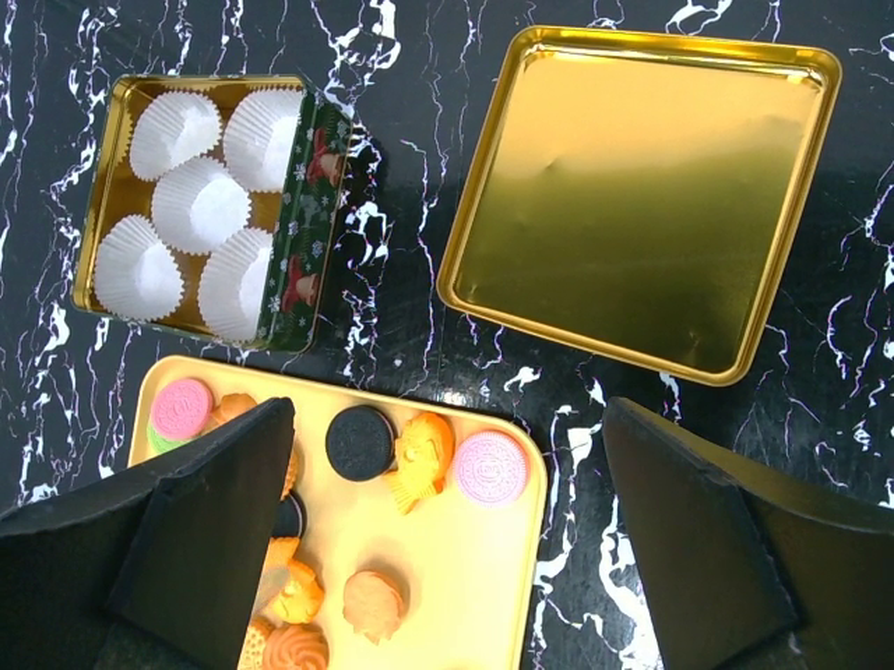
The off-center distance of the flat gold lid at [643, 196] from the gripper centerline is 4.2 in to the right.
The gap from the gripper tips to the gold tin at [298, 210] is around 8.9 in.
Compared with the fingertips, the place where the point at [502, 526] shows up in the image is lower.
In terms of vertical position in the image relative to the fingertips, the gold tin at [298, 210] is further up.
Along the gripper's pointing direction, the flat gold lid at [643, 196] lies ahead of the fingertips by 6.8 in.
